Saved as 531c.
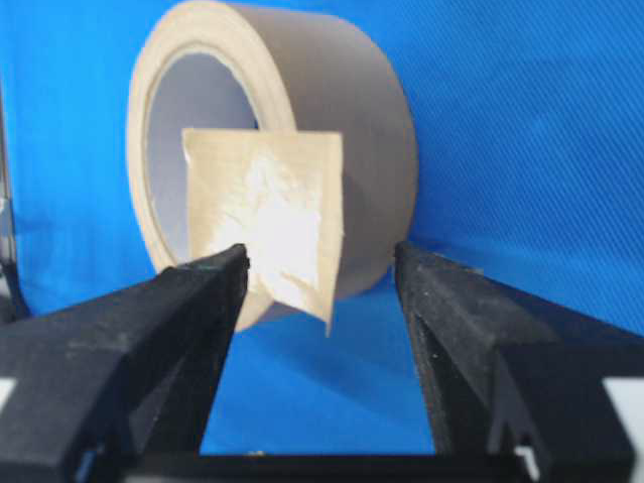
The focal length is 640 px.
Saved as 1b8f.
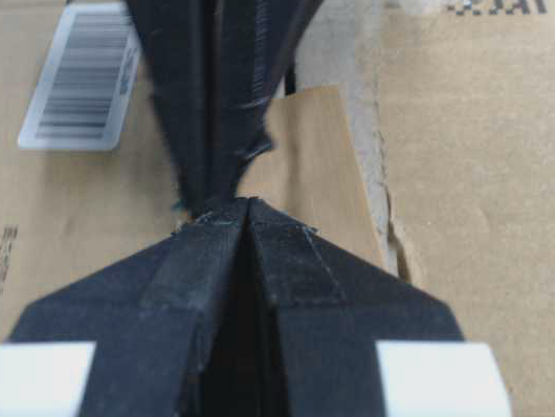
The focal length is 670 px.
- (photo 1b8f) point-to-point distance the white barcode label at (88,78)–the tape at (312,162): 2.7 inches
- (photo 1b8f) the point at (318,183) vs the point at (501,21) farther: the point at (501,21)
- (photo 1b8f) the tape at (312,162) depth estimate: 6.4 inches
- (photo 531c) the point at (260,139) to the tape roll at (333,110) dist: 0.9 inches
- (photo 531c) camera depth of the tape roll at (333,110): 7.0 inches
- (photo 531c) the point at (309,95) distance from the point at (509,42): 2.2 inches
